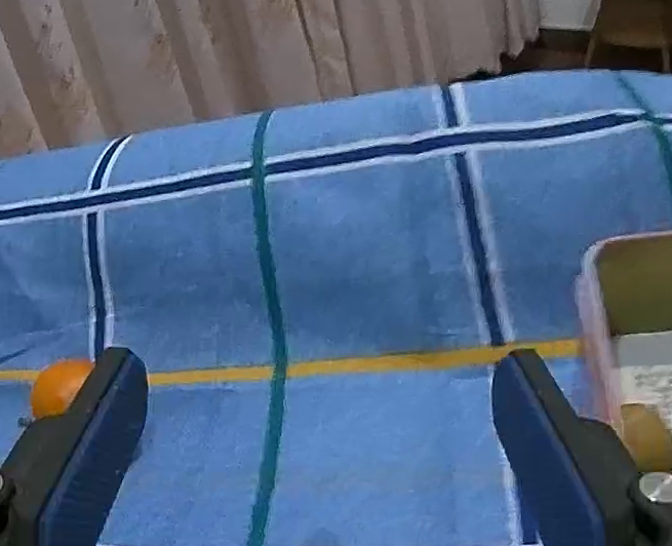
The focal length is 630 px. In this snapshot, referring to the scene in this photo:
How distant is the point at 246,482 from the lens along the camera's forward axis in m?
0.195

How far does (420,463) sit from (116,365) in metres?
0.112

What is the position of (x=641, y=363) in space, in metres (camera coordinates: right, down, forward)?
(0.102, 0.033, 0.192)

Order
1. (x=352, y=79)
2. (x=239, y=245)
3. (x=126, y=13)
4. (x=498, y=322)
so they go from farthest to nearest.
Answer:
1. (x=352, y=79)
2. (x=126, y=13)
3. (x=239, y=245)
4. (x=498, y=322)

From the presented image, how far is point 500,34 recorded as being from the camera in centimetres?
206.9

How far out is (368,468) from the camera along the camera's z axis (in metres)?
0.191

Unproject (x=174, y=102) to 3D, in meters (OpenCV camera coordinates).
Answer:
(-0.305, -0.319, 1.135)

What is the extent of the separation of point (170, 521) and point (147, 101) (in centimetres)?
104.6

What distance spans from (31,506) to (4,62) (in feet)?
3.126

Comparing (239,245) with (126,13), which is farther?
(126,13)

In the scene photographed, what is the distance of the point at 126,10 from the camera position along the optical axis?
1010 mm

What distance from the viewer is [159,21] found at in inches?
41.14

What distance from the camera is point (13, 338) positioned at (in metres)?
0.259

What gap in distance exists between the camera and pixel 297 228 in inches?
9.29

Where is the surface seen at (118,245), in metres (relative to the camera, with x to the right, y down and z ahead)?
(-0.091, -0.010, 0.253)

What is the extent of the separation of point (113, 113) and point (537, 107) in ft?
3.349

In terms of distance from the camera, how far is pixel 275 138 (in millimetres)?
252

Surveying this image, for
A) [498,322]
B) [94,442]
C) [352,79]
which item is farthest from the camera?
[352,79]

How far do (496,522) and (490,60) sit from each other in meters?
2.091

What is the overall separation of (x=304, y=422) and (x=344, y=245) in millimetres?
66

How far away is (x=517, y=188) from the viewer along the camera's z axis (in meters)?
0.218

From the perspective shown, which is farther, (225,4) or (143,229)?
(225,4)

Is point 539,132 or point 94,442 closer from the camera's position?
point 94,442
